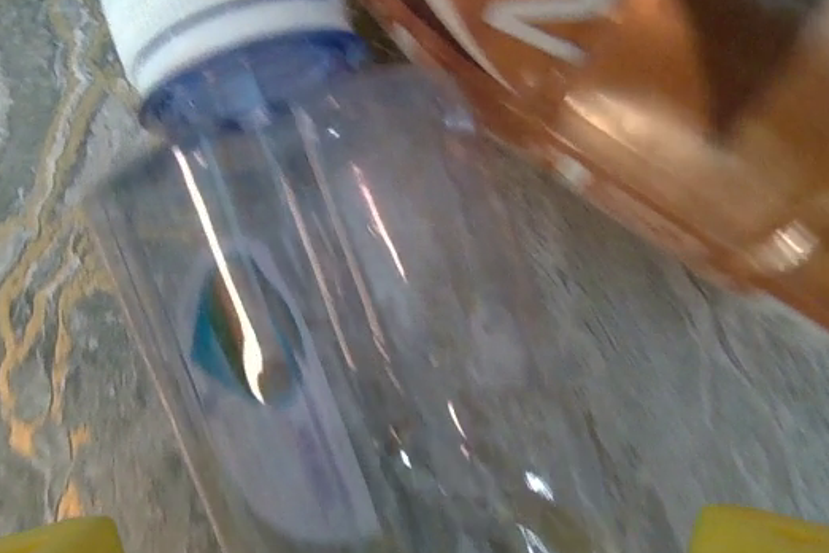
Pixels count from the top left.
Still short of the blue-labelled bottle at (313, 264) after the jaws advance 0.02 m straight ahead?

Yep

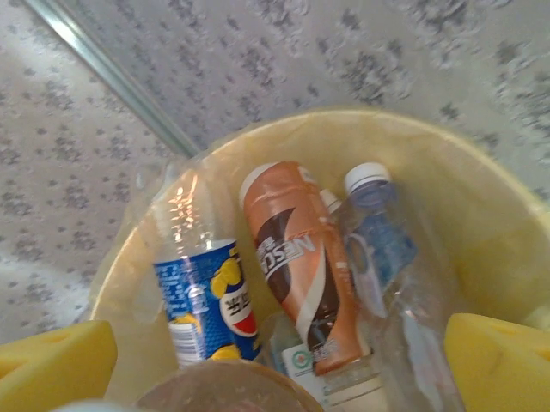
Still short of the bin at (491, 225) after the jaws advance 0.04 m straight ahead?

Yep

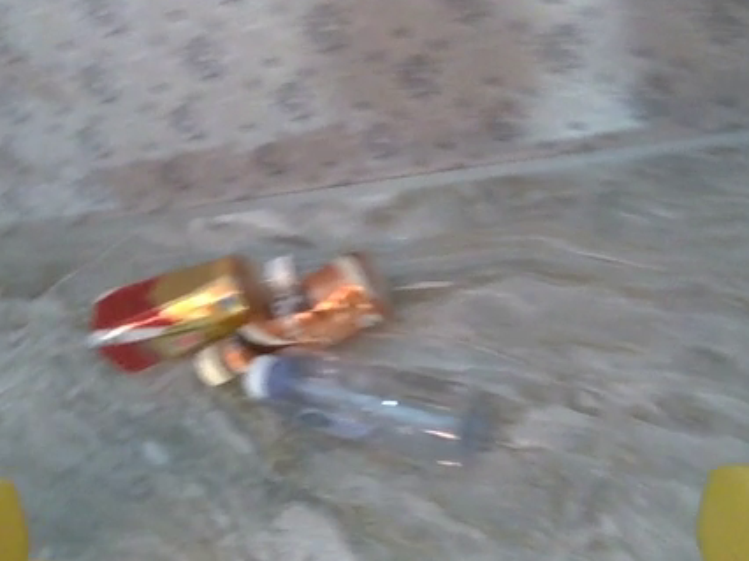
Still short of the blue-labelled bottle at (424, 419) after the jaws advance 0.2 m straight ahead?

Yep

